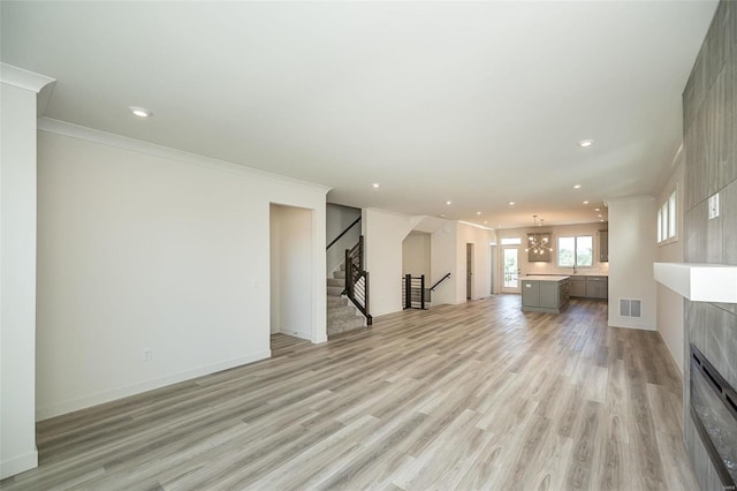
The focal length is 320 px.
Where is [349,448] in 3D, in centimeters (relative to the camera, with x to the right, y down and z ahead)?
(-15, 161, 254)

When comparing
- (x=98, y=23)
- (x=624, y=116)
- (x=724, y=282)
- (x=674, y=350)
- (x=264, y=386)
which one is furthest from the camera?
(x=674, y=350)

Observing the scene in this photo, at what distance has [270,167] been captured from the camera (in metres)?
4.54

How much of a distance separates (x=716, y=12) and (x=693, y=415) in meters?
2.45

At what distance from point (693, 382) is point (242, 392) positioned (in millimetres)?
3993

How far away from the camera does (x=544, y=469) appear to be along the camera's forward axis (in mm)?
2297

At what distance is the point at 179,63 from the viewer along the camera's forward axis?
6.93 ft

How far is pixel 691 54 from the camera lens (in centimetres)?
200

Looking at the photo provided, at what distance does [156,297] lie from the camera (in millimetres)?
3748

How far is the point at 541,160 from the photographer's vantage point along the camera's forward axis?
418 cm

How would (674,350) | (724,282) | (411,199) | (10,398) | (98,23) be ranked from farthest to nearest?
(411,199) → (674,350) → (10,398) → (98,23) → (724,282)

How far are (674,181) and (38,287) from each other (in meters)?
8.00

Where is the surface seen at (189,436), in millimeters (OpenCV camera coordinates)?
(-1541, 1640, 2758)

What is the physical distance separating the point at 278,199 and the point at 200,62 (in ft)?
9.98

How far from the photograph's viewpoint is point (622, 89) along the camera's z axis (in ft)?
7.92

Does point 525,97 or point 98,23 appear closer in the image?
point 98,23

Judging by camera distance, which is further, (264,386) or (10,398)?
(264,386)

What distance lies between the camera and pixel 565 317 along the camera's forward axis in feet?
26.7

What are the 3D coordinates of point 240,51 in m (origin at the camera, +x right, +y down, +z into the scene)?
(-0.79, -1.19, 1.97)

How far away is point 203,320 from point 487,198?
5.73 metres

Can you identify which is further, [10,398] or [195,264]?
[195,264]

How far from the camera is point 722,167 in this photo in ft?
5.59

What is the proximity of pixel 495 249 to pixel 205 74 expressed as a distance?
13251mm
